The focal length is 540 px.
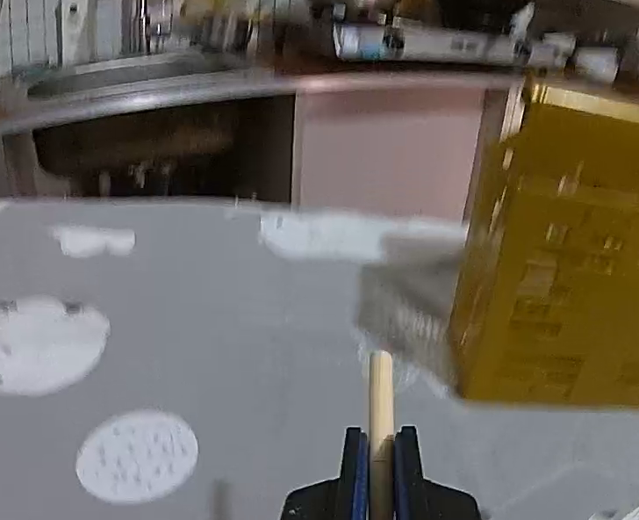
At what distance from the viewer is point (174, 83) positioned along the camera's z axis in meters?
0.942

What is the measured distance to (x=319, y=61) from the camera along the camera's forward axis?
3.822ft

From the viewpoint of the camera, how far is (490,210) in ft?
0.868

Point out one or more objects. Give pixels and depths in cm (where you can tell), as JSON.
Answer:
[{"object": "pale wooden chopstick", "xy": [380, 385], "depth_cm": 13.1}, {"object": "grey patterned table", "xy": [117, 297], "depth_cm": 35.3}, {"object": "yellow perforated utensil holder", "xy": [599, 297], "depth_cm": 24.8}, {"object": "sink", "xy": [131, 76]}]

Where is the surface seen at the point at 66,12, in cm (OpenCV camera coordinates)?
(-64.8, -62.9, 116.2)

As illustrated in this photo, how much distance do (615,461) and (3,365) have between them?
0.356m

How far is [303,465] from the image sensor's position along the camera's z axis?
244mm

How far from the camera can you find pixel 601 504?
8.65 inches

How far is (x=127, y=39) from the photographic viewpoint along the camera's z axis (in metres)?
1.303

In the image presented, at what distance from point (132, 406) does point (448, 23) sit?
1441 millimetres

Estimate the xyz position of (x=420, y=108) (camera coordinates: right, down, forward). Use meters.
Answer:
(0.230, -0.360, 1.231)

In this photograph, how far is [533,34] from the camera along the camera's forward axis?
5.919 ft

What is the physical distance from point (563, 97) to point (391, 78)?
0.852 m

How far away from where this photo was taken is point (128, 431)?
0.833ft

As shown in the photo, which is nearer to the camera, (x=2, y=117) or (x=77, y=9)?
(x=2, y=117)

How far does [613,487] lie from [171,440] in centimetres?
22.7

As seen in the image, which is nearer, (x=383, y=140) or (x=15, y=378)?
(x=15, y=378)

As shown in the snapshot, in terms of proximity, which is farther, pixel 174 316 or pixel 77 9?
pixel 77 9
